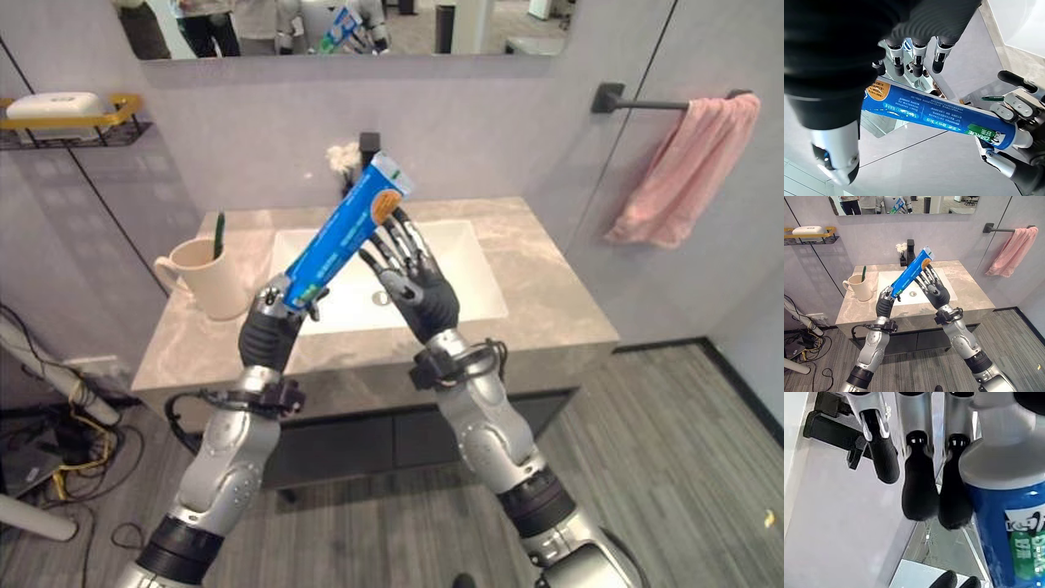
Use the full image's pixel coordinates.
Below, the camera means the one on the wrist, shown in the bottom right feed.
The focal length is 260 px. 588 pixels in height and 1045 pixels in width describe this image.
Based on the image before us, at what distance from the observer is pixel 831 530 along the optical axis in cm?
71.8

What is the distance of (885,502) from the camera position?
695 millimetres

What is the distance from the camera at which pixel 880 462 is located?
158 mm

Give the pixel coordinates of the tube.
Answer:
[1026, 548]

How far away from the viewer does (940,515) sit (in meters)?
0.122

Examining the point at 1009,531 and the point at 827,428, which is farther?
the point at 827,428

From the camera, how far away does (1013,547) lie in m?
0.110

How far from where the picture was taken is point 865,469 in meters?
0.650

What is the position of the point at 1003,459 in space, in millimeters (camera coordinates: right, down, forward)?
(33, -11, 95)

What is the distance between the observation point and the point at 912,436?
127 mm

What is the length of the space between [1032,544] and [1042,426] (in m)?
0.048

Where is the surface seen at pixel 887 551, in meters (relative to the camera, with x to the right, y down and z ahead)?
(-0.076, 0.173, 0.764)

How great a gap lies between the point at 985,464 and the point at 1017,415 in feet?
0.071

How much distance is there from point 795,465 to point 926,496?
49.5 cm

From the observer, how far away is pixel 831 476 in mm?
652

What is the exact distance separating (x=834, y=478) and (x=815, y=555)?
23.8cm

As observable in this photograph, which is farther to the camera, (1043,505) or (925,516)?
(925,516)
